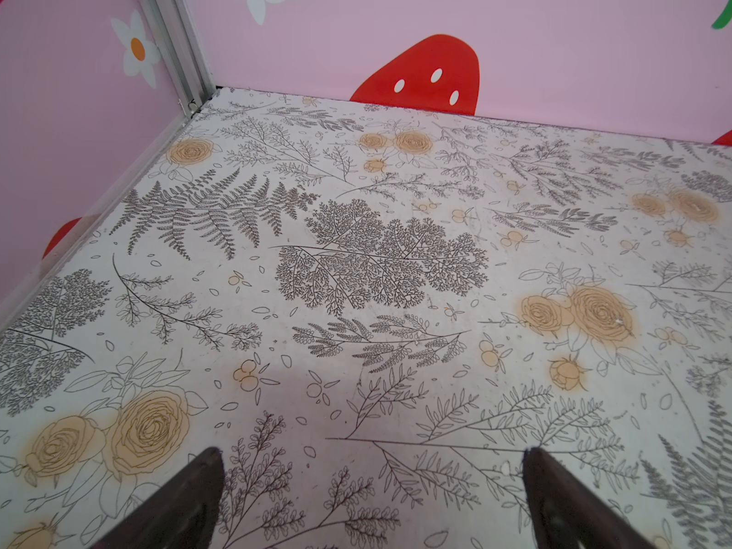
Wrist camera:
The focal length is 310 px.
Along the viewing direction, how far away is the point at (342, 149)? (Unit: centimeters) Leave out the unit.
31.0

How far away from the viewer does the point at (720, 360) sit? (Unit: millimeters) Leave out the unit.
183

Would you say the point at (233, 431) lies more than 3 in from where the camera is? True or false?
true

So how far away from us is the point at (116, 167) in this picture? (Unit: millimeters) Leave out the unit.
320

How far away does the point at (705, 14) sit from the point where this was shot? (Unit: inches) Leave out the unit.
11.5

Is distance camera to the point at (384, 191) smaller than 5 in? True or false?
false

